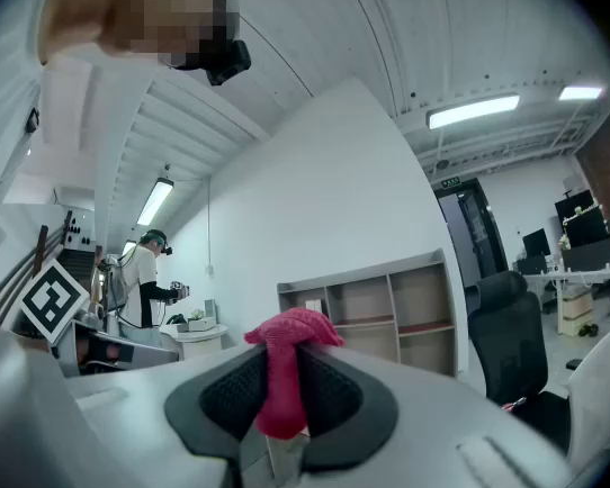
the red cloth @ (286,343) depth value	91 millimetres
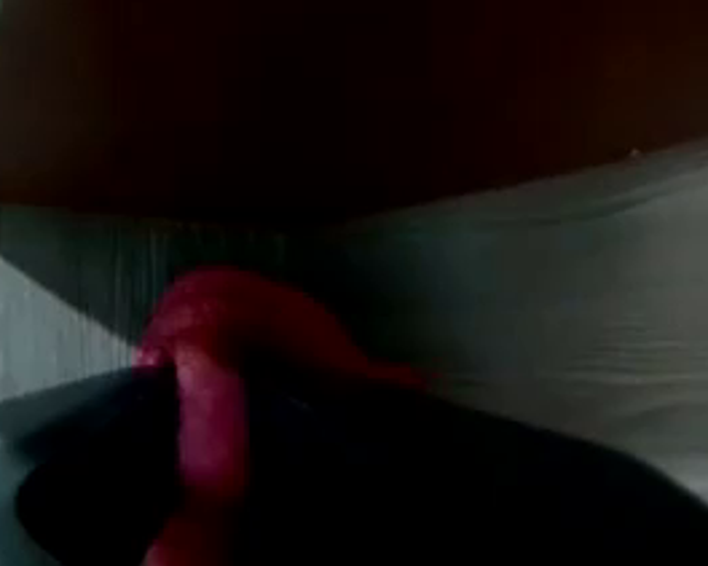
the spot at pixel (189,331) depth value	102 millimetres
